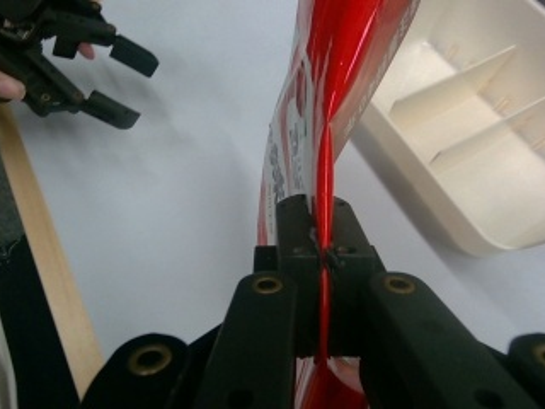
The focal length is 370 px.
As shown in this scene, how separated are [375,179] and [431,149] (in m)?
0.064

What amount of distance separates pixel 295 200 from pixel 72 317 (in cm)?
28.3

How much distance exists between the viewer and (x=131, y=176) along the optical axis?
34.9 centimetres

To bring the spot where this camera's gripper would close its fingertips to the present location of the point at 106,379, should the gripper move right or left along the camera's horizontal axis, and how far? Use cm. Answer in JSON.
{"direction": "left", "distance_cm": 3.4}

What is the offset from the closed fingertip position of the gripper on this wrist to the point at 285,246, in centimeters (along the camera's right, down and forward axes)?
(-0.8, 0.3, -2.9)

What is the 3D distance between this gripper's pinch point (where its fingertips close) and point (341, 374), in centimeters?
4.4

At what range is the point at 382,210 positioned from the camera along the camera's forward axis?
326 millimetres

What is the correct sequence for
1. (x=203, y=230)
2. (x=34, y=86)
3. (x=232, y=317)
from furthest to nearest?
(x=203, y=230) > (x=34, y=86) > (x=232, y=317)

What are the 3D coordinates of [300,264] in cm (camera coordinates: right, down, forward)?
(0.6, 1.3, 7.9)

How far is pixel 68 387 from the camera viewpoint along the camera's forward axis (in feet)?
1.144

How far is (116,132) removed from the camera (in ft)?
1.203

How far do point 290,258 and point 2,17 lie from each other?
1.001 feet

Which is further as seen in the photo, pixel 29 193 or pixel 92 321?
pixel 29 193

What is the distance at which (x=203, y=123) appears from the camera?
1.206 ft

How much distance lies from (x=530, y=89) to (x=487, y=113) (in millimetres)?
43

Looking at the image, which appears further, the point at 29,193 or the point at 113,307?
the point at 29,193

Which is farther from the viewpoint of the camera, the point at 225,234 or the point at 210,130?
the point at 210,130

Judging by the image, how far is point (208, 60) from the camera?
0.397m

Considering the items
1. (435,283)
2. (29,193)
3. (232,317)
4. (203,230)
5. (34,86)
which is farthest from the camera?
(29,193)

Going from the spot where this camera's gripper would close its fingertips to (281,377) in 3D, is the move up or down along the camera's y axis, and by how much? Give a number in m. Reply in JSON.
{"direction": "down", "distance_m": 0.017}

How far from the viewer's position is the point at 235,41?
40.5 centimetres

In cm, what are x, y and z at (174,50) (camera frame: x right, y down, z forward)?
(-10.7, -16.8, 40.4)

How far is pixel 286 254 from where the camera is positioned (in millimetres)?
80

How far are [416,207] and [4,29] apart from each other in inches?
13.64

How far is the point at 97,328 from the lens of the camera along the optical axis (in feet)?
0.979

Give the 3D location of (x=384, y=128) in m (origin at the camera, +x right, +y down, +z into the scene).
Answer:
(0.094, -0.064, 0.311)

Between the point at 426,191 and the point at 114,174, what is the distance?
28.0 centimetres
